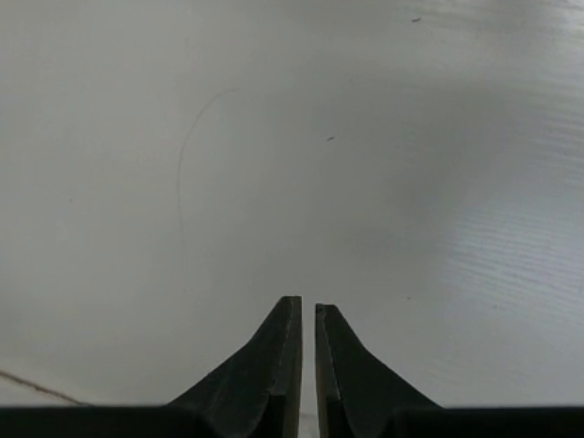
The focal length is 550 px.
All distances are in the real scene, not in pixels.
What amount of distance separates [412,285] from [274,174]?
0.302ft

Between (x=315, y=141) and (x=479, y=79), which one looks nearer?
(x=479, y=79)

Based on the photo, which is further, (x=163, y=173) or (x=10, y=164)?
(x=10, y=164)

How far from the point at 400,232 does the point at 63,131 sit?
0.204 m

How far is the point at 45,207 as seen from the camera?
35.5 centimetres

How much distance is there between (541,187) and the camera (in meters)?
0.245

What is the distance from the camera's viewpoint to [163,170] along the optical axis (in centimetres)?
31.4

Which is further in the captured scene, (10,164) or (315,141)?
(10,164)

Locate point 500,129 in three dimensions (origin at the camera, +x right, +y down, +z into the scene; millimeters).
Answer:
(93, -40, 243)

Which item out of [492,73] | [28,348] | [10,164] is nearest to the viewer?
[492,73]

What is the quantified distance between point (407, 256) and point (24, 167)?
24.2 cm

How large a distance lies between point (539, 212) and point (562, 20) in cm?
8.3

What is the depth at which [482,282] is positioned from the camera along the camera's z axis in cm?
27.0

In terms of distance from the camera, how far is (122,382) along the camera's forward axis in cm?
38.7

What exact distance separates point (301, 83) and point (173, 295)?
0.511 ft

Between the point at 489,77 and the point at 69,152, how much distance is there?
23.8cm

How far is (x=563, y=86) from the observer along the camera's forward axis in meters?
0.228

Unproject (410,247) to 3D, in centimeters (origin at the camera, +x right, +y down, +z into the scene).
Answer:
(6.0, 1.5, 27.7)

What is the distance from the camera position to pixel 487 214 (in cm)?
25.8

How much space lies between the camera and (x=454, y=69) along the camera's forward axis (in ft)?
0.792

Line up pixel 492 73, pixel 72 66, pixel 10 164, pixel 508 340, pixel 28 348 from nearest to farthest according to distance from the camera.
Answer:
pixel 492 73, pixel 508 340, pixel 72 66, pixel 10 164, pixel 28 348

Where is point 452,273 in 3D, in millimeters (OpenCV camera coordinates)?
(81, 27, 274)

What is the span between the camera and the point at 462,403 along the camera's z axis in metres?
0.298
